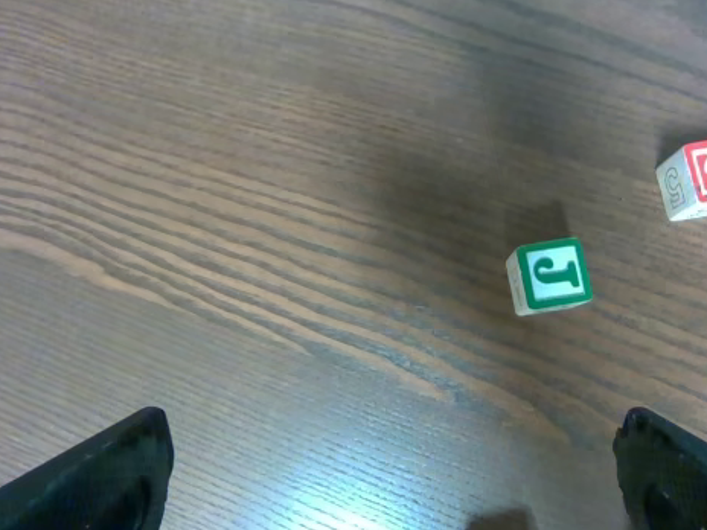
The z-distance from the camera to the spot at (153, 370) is 270 mm.
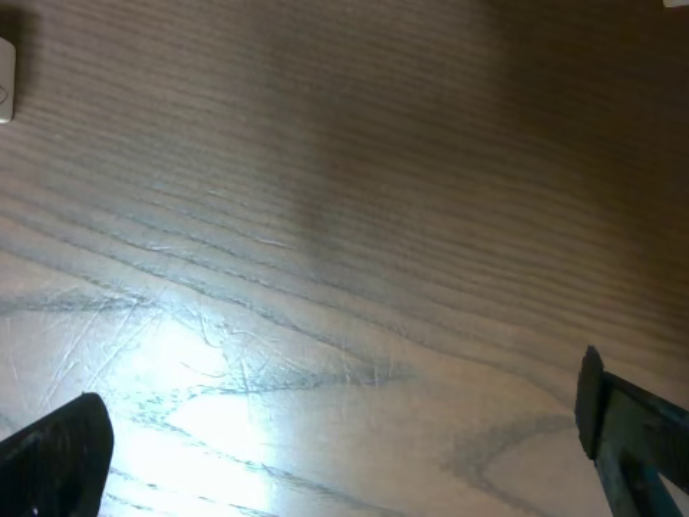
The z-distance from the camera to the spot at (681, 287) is 204 mm.
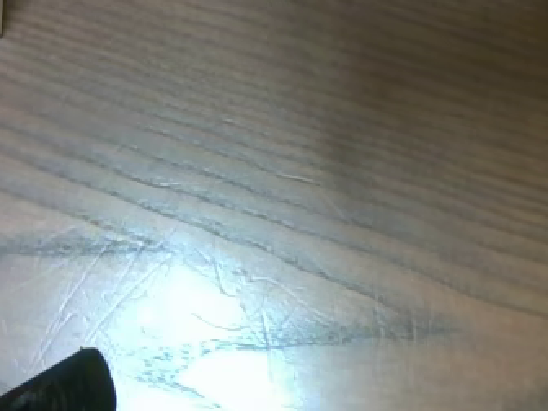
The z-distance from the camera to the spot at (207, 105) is 191 mm.
